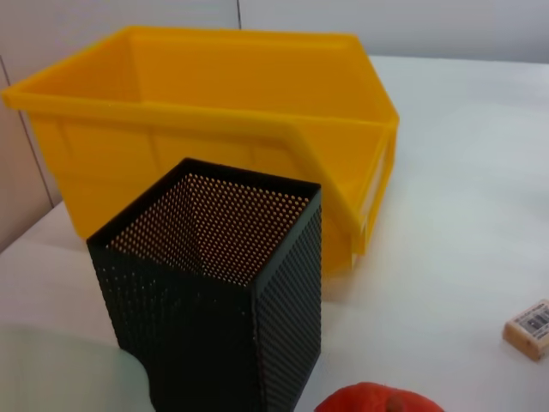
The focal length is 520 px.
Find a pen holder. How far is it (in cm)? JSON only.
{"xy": [223, 293], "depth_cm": 18.0}
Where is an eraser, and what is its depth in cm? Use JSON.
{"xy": [530, 325], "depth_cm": 27.6}
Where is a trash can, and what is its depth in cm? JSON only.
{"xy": [214, 112], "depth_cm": 27.1}
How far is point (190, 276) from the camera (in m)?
0.182
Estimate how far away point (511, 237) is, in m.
0.358
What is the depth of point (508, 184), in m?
0.411
